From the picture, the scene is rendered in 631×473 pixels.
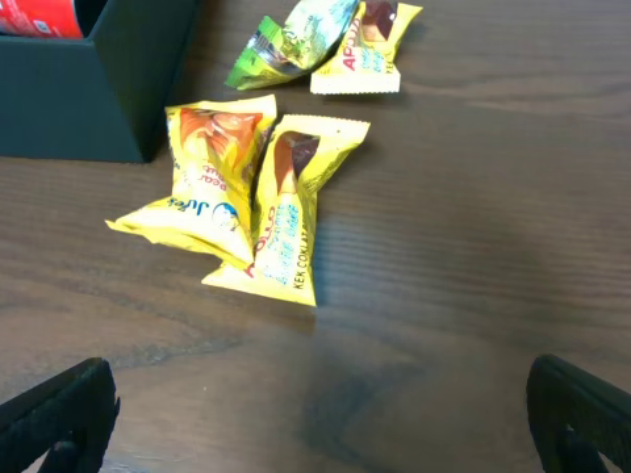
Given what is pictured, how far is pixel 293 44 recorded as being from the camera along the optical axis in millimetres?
259

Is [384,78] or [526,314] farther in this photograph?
[384,78]

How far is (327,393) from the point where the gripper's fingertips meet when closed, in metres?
0.094

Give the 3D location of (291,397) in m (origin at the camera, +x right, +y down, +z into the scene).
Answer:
(-0.010, 0.069, 0.182)

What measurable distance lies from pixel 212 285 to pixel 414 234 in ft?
0.353

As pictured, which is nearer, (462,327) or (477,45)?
(462,327)

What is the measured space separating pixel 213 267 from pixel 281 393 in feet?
0.229

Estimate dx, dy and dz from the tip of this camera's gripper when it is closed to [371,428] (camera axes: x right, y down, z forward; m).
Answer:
(0.024, 0.045, 0.081)

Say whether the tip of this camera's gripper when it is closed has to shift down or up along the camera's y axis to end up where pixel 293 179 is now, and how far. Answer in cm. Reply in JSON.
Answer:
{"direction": "up", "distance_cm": 6.2}

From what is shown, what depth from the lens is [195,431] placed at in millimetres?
173

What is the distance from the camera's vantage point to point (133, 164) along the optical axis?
0.800ft

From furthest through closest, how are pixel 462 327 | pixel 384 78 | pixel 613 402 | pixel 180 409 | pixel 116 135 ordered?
pixel 384 78 → pixel 116 135 → pixel 462 327 → pixel 180 409 → pixel 613 402

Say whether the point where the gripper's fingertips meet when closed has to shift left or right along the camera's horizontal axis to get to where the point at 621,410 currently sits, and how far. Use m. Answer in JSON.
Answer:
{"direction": "right", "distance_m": 0.049}

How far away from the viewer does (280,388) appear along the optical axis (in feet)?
0.602

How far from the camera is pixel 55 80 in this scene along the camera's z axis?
19.5cm

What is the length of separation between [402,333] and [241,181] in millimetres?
106

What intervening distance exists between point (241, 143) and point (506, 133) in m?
0.168

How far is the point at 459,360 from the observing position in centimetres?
19.3

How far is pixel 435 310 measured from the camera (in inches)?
8.06

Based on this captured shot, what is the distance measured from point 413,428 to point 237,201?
0.124 meters

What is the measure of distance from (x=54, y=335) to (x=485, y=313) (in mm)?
201

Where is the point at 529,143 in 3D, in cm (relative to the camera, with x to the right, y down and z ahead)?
(13.3, -5.8, 26.4)

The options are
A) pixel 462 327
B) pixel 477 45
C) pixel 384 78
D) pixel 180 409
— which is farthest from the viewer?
pixel 477 45

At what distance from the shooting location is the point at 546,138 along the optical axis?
267mm

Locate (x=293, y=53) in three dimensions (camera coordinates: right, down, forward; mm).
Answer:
(-13, -112, 259)

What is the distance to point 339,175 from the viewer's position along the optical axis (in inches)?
9.66
